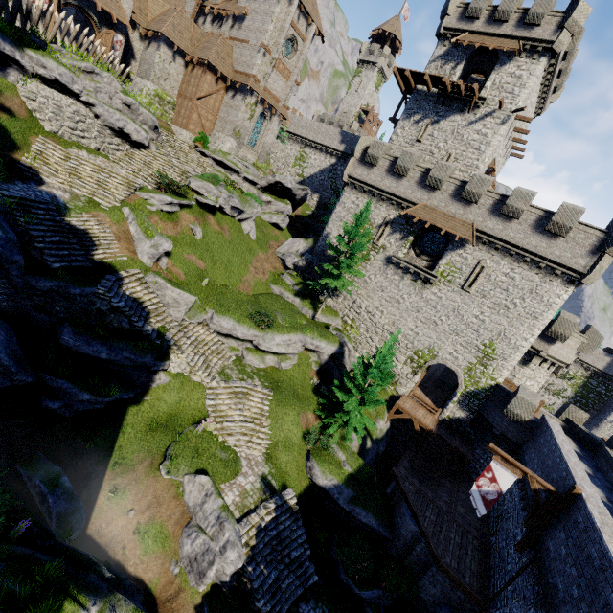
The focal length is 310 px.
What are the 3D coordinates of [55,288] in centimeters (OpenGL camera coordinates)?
(-1115, 79, -1359)

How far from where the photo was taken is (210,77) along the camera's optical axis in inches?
1195

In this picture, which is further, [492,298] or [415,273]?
[415,273]

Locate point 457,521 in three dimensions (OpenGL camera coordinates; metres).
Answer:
(8.97, -12.79, -18.23)

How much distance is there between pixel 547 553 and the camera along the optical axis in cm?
1216

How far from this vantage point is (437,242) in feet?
84.7

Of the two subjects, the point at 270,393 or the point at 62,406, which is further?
the point at 270,393

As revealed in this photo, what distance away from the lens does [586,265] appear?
2005 cm

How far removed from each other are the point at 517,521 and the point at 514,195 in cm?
2033

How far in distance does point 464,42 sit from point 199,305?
3315 cm

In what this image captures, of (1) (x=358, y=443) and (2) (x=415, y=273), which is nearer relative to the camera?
(1) (x=358, y=443)

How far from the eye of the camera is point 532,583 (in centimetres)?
1270

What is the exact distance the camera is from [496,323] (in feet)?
75.5

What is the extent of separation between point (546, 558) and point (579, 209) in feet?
64.8

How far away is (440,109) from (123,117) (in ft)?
91.3

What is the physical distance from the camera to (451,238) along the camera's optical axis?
24.5 meters

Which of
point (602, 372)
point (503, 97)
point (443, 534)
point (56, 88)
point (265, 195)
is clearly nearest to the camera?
point (443, 534)

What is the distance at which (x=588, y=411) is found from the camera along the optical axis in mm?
46969

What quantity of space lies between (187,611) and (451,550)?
42.7 ft

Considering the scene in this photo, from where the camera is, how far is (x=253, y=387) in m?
19.5

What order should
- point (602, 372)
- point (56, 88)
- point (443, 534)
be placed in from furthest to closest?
point (602, 372), point (56, 88), point (443, 534)

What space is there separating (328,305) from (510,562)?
67.8 feet

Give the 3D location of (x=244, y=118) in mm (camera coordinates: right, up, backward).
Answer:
(-6441, 19621, -31953)
